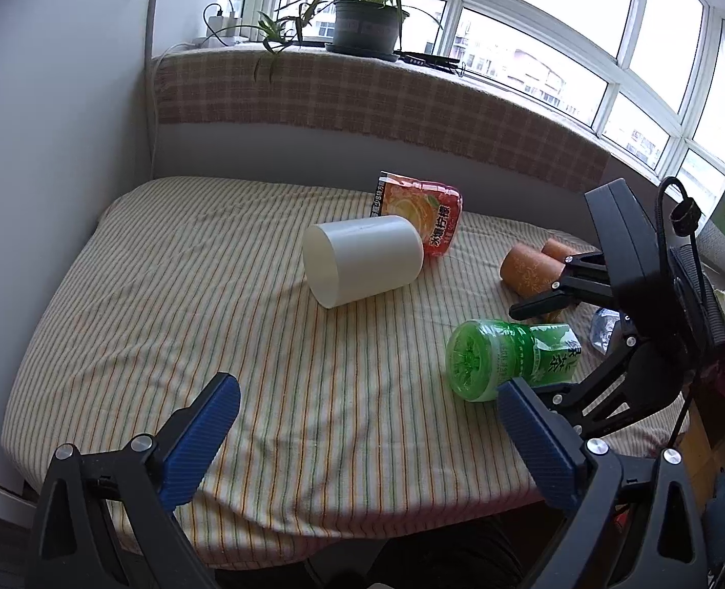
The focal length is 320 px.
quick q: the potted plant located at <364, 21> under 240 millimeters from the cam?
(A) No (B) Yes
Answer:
A
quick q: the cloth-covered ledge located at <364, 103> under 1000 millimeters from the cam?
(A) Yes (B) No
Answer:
A
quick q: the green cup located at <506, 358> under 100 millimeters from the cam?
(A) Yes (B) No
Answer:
B
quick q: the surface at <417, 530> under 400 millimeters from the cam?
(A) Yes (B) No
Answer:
A
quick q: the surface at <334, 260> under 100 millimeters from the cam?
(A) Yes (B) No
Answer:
B
